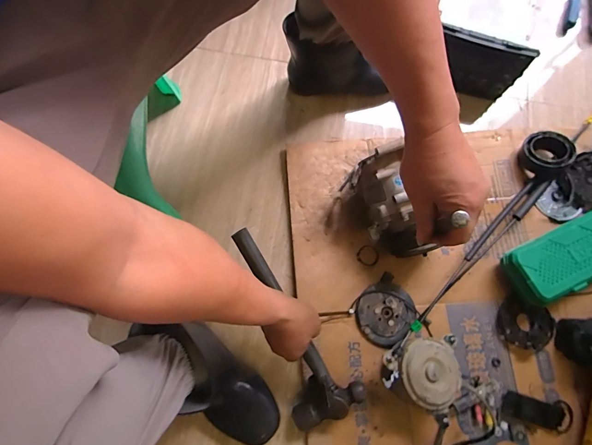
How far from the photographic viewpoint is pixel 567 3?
31.24 inches

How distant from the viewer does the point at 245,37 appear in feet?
2.485

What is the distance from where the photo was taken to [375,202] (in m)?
0.582

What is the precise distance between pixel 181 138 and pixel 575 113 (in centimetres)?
82.7

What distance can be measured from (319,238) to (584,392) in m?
0.524

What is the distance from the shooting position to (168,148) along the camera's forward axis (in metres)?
0.683

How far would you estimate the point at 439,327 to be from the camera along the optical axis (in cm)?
61.3

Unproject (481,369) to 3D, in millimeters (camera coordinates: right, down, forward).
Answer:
(322, 254, 606)

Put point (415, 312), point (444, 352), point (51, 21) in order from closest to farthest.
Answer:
point (51, 21) < point (444, 352) < point (415, 312)

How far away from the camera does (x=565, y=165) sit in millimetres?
653

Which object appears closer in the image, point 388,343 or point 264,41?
point 388,343

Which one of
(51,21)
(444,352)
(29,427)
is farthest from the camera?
(444,352)

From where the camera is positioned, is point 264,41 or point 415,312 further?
point 264,41

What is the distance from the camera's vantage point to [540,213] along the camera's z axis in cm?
68.7

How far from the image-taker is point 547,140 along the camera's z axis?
2.280 feet

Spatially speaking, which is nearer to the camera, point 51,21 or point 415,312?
point 51,21

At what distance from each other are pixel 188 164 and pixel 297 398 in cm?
47.0

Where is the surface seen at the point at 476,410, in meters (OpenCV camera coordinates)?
(0.302, 0.315, 0.585)

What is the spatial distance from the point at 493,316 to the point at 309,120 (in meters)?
0.508

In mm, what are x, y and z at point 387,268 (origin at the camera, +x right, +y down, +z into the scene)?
(168, 85, 637)

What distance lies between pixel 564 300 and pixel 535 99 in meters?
0.425

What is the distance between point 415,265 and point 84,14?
0.588 m

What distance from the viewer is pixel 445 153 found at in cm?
31.6
